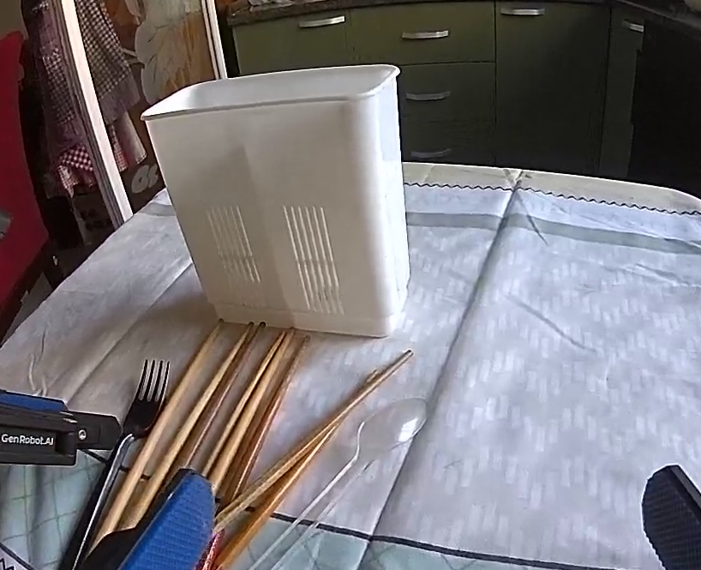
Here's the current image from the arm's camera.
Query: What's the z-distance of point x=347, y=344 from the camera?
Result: Close to 0.332 metres.
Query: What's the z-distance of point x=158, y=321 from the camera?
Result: Close to 0.387 metres.
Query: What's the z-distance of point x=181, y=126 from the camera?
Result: Close to 0.274 metres.
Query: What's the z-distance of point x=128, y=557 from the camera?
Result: Close to 0.082 metres.
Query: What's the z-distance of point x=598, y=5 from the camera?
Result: Close to 1.436 metres.
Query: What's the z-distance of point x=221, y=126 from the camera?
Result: Close to 0.265 metres.
